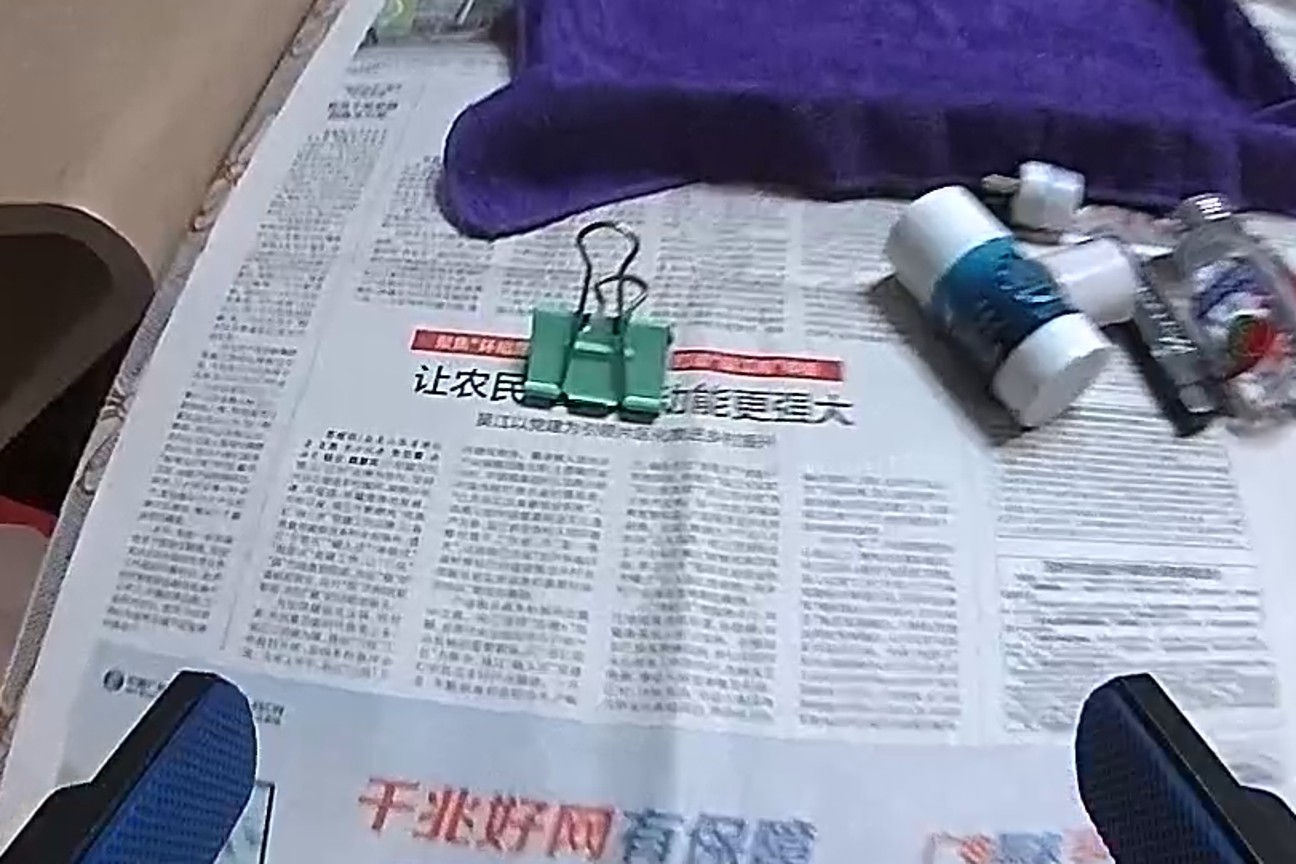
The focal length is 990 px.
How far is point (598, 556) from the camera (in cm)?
25.7
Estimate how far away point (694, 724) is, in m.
0.230
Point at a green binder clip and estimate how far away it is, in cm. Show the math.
Position in the image: (600, 355)
Edge pixels: (538, 308), (671, 329)
Span in the image = √((671 - 538)² + (329 - 308)²) = 135 px
Physical span ≈ 4.0 cm
Distance from the camera = focal length × physical span / span in the image = 990 × 4.0 / 135 = 29.3 cm
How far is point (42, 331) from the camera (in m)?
0.411
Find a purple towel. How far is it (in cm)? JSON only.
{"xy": [812, 31], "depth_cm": 39.5}
